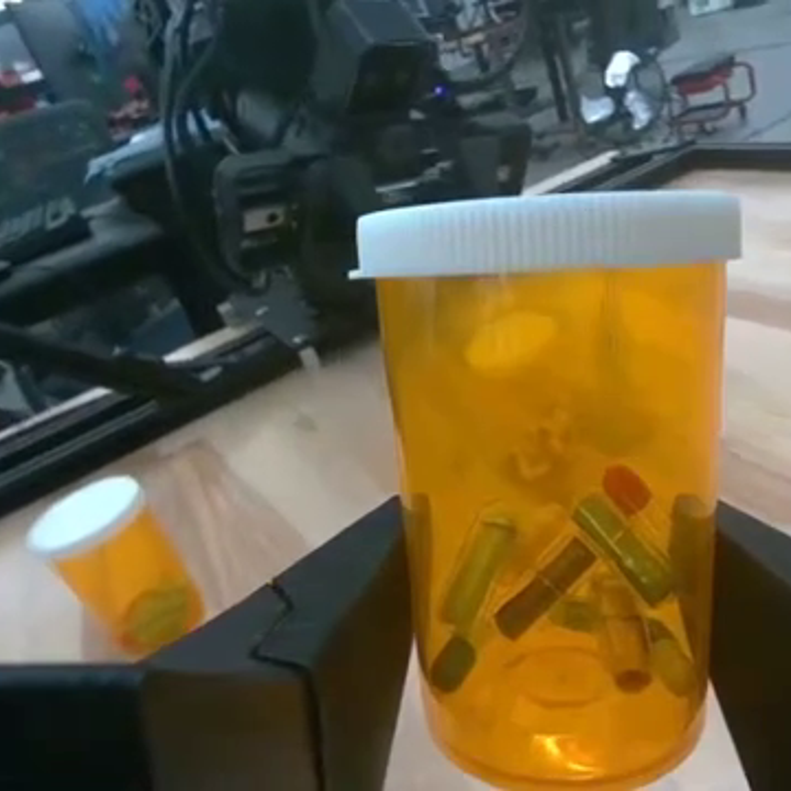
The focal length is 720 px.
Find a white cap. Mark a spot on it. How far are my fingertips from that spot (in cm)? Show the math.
Where the fingertips would meet: at (554, 524), depth ≈ 10.9 cm
White cap: at (585, 229), depth ≈ 7.2 cm
Forward = object depth − fingertip depth = 7.2 − 10.9 = -3.7 cm
Right of the fingertips ≈ 0.0 cm
Down from the fingertips ≈ -3.6 cm
Straight-line distance = √(forward² + right² + down²) = √((-3.7)² + 0.0² + (-3.6)²) = 5.2 cm
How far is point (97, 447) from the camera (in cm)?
48.5
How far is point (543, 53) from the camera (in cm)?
409.7
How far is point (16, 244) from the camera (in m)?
0.956
